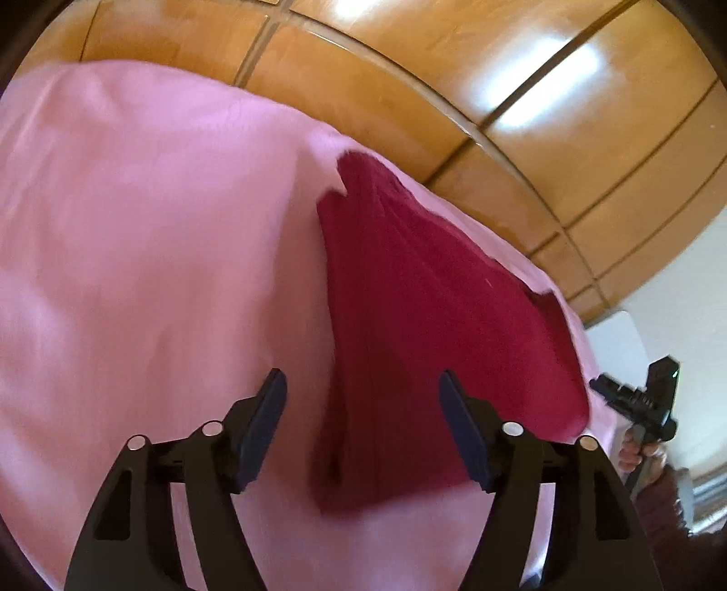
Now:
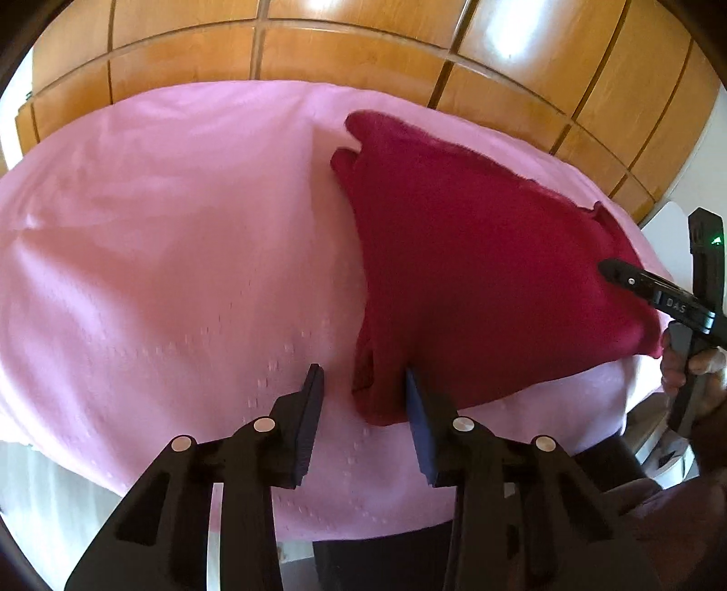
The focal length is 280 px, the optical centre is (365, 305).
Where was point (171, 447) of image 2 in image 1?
on the gripper
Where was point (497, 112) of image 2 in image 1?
[494, 206]
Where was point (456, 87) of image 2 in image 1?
[464, 170]
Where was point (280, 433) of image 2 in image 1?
on the gripper
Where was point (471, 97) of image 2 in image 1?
[475, 184]
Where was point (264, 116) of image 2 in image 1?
[229, 183]
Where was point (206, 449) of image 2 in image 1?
on the gripper
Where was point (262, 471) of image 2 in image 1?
on the gripper
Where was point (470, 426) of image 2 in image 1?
on the gripper
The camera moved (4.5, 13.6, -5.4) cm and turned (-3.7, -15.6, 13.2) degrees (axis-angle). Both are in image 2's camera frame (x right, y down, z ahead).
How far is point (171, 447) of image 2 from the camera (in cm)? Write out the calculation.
Match in image 1: it moves with the camera, so can't triangulate
Depth ≈ 6.1 cm
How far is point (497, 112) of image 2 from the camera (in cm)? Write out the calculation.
Match in image 1: (494, 206)
Lens distortion: too large to triangulate
Depth ≈ 50.3 cm
